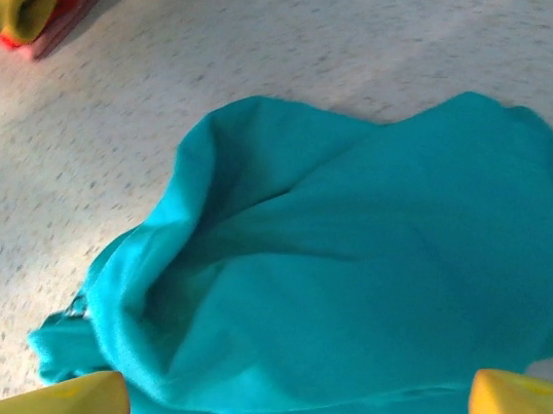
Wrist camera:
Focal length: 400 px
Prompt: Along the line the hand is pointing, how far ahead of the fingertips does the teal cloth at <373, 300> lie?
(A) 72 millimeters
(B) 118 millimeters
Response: (A) 72 millimeters

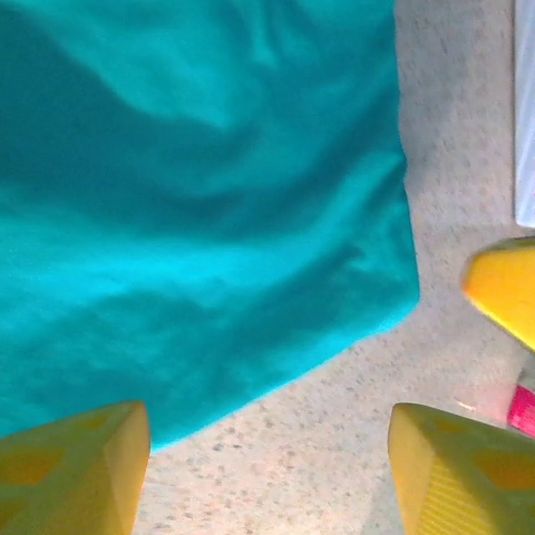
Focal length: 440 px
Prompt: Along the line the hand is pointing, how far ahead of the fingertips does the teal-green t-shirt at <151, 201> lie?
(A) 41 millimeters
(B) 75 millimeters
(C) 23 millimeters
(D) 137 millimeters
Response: (B) 75 millimeters

